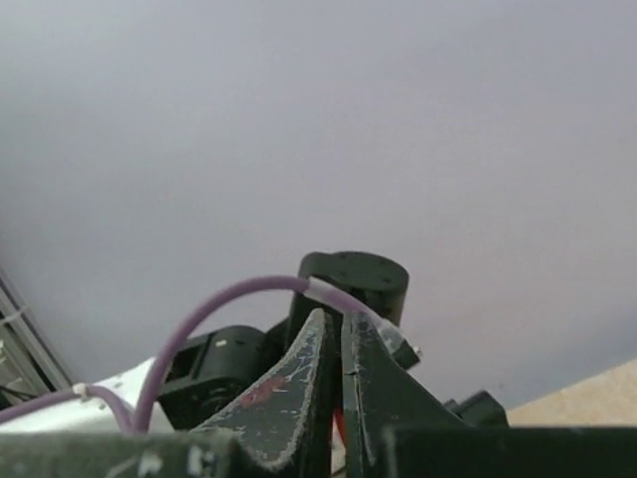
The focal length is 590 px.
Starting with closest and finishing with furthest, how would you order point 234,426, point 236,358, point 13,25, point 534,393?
1. point 234,426
2. point 236,358
3. point 13,25
4. point 534,393

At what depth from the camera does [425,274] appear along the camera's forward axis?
2.369ft

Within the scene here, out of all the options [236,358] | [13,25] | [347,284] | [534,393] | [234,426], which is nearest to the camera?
[234,426]

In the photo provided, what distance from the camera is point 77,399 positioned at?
15.94 inches

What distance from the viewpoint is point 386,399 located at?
0.088 m

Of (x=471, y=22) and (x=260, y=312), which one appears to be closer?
(x=471, y=22)

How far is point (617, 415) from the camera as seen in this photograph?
0.648 m

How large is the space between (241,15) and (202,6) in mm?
41

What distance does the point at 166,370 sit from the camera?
0.389 meters

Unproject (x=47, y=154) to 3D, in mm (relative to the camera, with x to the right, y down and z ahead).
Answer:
(-295, -93, 667)

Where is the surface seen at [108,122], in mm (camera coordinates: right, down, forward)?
(-225, -126, 656)

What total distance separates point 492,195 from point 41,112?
0.509 meters

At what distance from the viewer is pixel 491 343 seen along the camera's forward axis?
0.756 meters

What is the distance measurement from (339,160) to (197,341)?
12.69 inches

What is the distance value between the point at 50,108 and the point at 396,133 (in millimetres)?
375

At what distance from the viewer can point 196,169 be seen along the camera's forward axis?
675 mm

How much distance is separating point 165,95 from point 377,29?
23.8 centimetres

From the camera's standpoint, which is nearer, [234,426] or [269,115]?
[234,426]

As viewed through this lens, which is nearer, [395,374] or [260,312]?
[395,374]

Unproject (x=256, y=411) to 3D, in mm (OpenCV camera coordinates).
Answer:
(-9, 25, 85)

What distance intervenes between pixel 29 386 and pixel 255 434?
29.67 inches

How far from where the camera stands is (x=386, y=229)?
2.306 feet

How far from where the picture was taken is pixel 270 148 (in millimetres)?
668
